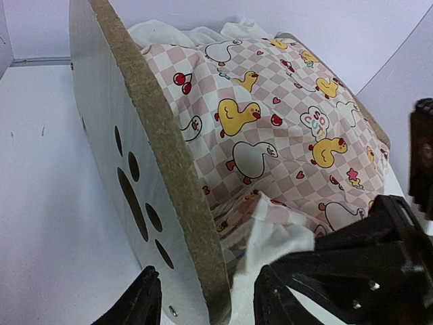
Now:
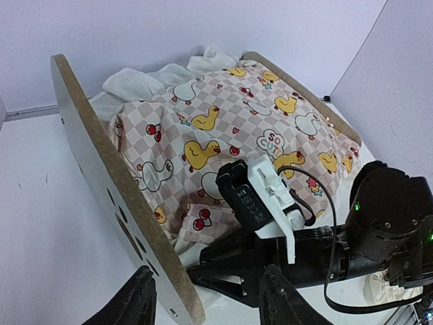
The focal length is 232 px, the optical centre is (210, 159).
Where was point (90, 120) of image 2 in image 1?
[113, 24]
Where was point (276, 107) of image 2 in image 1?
[317, 88]
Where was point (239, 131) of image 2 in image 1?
[280, 102]
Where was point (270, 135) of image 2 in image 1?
[316, 113]
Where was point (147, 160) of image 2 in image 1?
hidden
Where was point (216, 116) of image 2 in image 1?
[254, 83]
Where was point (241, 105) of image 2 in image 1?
[284, 76]
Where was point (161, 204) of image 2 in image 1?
hidden
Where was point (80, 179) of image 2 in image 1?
[81, 137]
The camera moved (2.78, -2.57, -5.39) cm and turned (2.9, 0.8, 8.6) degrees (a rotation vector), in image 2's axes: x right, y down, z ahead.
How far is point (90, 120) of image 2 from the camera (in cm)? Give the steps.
Same point in image 1: (113, 24)
Lens distortion: too large to triangulate
Estimated depth ≈ 14.9 cm
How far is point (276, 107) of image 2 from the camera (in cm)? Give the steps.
Same point in image 1: (317, 88)
Lens distortion: too large to triangulate
Estimated depth ≈ 36.4 cm
